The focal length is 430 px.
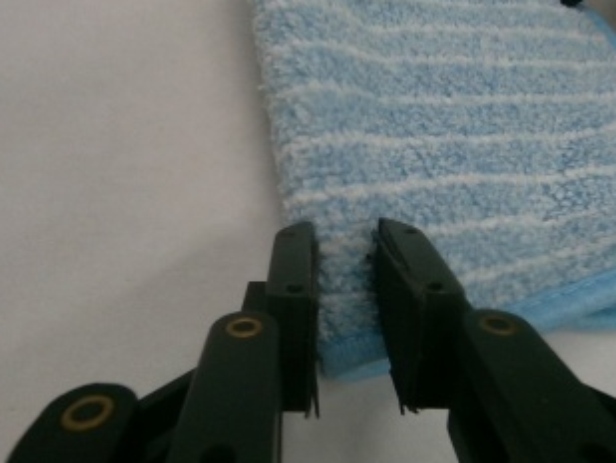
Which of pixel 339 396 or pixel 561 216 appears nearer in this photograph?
pixel 339 396

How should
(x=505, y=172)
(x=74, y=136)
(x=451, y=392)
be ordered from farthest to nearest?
1. (x=505, y=172)
2. (x=74, y=136)
3. (x=451, y=392)

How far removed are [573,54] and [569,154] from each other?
0.182ft

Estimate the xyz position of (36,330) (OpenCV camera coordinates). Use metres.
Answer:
(-0.061, 0.022, 0.096)

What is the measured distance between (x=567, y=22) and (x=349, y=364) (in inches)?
7.01

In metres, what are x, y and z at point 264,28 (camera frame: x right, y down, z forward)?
(-0.012, -0.057, 0.121)

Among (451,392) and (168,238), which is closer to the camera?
(451,392)

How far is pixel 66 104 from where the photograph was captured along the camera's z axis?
119 mm

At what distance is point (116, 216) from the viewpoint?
111mm

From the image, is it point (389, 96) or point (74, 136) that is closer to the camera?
point (74, 136)

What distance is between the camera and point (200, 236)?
114 millimetres

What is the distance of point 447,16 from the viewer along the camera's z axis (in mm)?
164

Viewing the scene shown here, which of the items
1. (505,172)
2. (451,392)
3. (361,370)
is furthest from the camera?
(505,172)

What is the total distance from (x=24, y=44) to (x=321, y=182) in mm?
97

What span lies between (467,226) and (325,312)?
0.05 m

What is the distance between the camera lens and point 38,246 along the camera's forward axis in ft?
0.34

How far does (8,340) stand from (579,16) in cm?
23.3

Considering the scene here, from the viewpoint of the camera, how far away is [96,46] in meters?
0.13

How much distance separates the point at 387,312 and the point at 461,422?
0.03m

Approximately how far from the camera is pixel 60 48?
0.413ft

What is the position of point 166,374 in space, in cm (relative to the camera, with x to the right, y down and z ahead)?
(-3.3, 3.3, 9.9)

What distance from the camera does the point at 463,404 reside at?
0.223 feet

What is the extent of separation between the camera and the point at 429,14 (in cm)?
16.2
